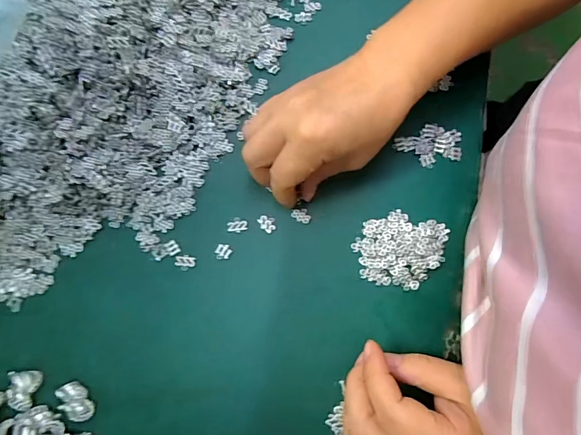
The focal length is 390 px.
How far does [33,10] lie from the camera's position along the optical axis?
0.285 m

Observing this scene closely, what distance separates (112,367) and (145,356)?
0.025m

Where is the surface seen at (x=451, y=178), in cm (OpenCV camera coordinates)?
(12.8, -3.1, 30.5)

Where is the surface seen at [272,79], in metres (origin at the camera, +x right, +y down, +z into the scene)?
(-0.015, -0.117, 0.329)

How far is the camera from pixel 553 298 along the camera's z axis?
0.183 metres

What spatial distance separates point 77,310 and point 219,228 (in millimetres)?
121

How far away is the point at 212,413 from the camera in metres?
0.276

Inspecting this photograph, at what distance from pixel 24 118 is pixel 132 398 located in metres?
0.215

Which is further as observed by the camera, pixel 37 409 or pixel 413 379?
pixel 37 409

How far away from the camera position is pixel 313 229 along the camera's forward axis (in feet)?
0.991

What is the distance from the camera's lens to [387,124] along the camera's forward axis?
0.811 ft

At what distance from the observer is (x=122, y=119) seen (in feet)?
0.989

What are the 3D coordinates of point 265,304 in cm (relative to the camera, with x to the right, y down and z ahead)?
(-1.9, 6.6, 29.2)

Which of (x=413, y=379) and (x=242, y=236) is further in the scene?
(x=242, y=236)

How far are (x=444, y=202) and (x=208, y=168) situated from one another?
0.189 metres

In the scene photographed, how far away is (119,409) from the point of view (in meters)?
0.281

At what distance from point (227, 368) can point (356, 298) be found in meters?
0.107

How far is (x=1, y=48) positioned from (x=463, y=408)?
15.25 inches

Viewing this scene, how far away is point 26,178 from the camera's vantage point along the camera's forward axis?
0.288m

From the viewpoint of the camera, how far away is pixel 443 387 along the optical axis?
9.08 inches

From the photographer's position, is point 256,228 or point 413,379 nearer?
point 413,379
